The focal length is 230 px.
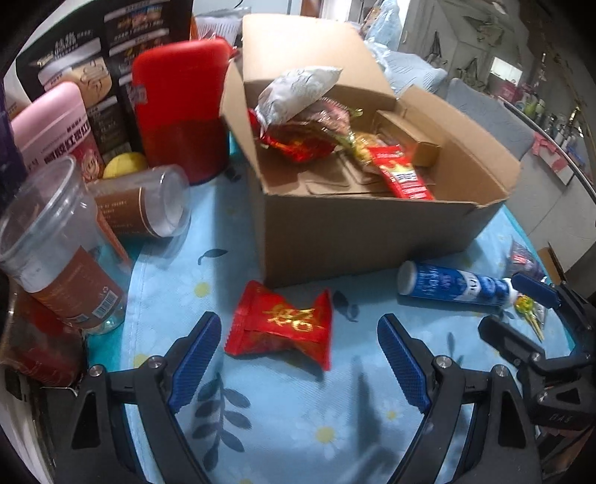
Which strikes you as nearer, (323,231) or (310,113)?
(323,231)

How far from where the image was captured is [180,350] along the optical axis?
0.256 ft

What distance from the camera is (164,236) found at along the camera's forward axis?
16.6cm

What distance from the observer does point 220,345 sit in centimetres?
13.6

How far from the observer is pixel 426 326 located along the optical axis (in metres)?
0.16

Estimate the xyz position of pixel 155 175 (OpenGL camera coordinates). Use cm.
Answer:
(-10.4, 5.7, -13.9)

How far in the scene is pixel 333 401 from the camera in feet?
0.40

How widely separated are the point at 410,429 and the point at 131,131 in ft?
1.36

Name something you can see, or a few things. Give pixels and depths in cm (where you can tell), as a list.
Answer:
- tube [454, 285]: 15.5 cm
- red canister [182, 112]: 15.7 cm
- pink canister [52, 123]
- small wrapped candy [528, 309]
- fallen clear jar [145, 201]

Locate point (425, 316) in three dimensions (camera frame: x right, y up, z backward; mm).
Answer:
(107, -54, -163)

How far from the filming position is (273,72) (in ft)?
0.75

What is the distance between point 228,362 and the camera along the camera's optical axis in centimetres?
13.0

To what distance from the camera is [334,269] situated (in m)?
0.16

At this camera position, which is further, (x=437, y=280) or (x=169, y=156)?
(x=169, y=156)

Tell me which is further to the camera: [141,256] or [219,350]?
[141,256]

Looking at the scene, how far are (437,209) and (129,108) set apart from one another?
33.2 cm

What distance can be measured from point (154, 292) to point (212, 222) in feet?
0.26

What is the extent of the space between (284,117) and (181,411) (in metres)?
0.26
